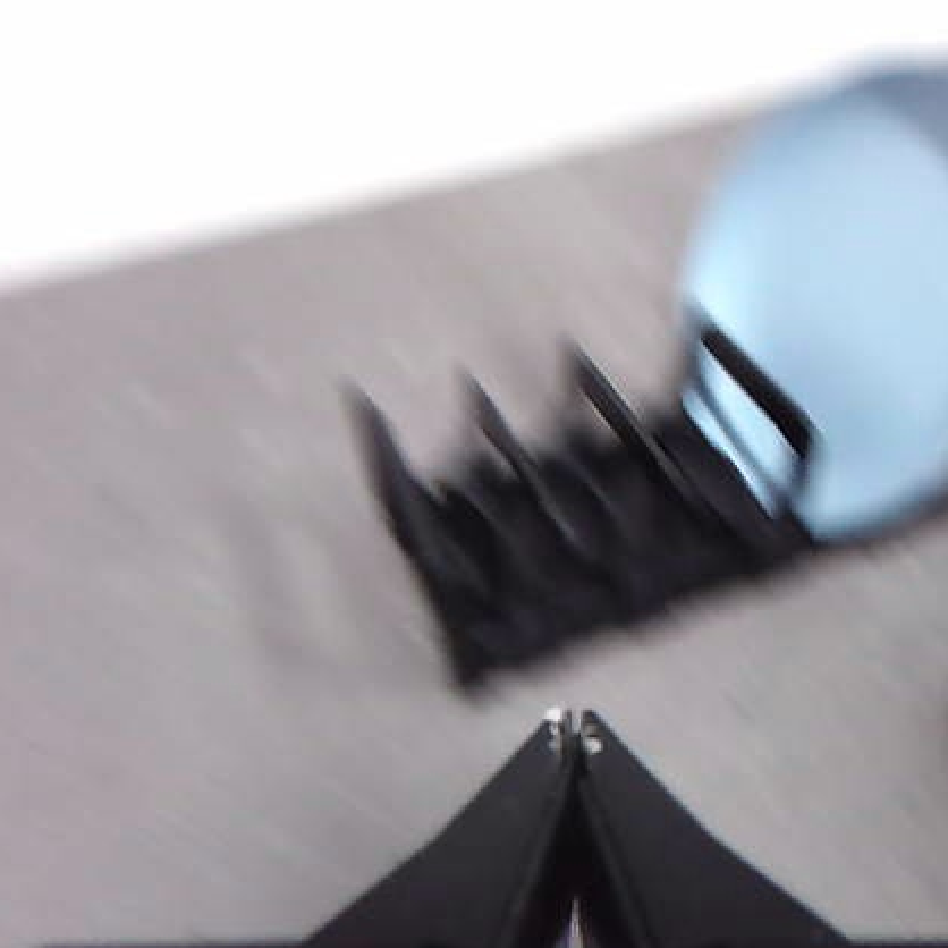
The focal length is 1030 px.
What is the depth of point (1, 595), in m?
0.504
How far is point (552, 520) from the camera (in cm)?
48.6
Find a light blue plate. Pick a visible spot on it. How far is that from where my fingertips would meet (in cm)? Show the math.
Where the fingertips would meet: pixel (572, 746), depth: about 13.3 cm
Light blue plate: pixel (869, 252), depth: about 47.3 cm
Forward = object depth - fingertip depth = 47.3 - 13.3 = 34.0 cm
Right of the fingertips: about 13.6 cm
Down from the fingertips: about -15.8 cm
Straight-line distance = sqrt(forward^2 + right^2 + down^2) = sqrt(34.0^2 + 13.6^2 + (-15.8)^2) = 39.9 cm
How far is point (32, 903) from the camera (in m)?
0.384
